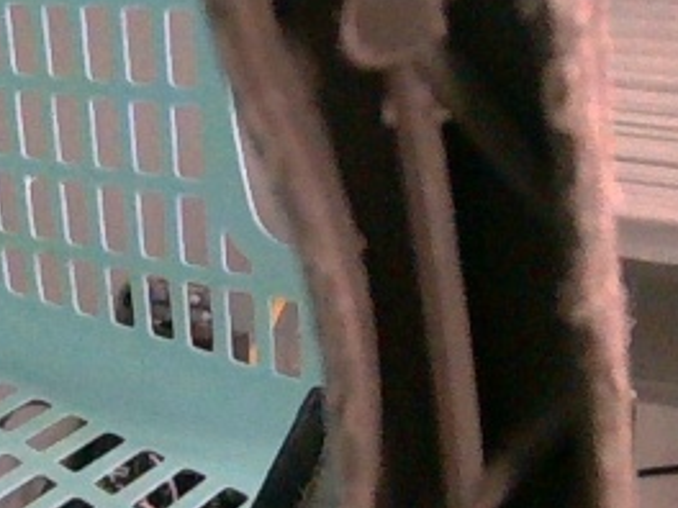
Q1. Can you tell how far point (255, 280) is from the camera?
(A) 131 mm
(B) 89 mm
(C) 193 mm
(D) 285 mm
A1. D

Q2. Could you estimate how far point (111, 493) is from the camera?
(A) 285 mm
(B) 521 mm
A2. A

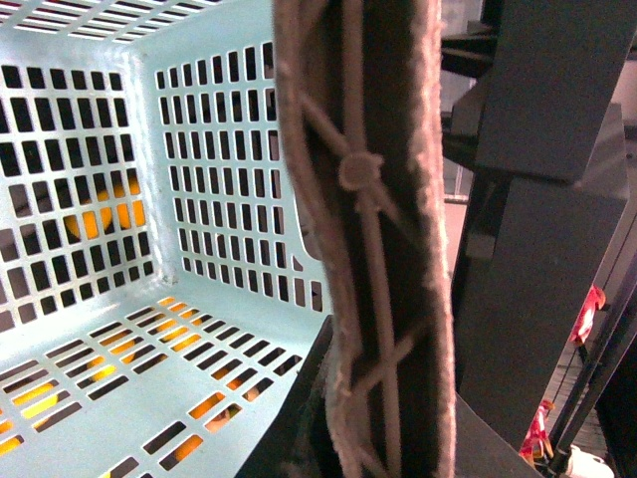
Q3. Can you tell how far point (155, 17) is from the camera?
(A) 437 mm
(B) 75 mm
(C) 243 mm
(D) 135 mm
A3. C

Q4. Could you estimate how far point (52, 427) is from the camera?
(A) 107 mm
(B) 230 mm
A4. B

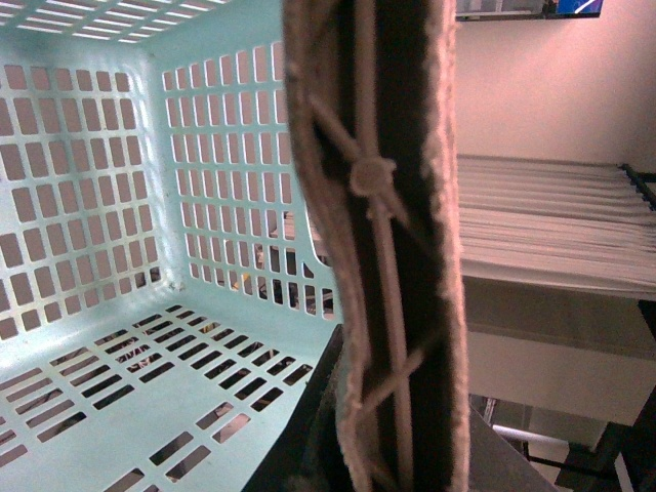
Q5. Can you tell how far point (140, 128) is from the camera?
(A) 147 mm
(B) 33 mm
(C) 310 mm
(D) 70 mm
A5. C

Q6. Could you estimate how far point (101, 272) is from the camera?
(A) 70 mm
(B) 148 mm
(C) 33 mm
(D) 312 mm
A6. D

